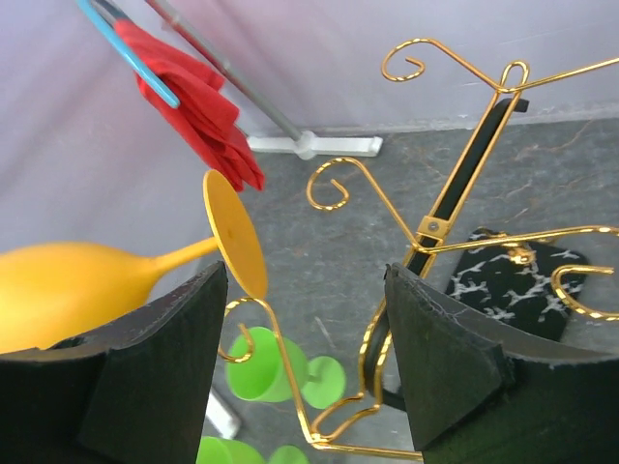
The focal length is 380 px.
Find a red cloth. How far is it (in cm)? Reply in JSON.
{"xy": [205, 116], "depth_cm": 48.4}
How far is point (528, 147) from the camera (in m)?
0.556
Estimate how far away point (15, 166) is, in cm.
63.0
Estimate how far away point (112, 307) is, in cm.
19.7
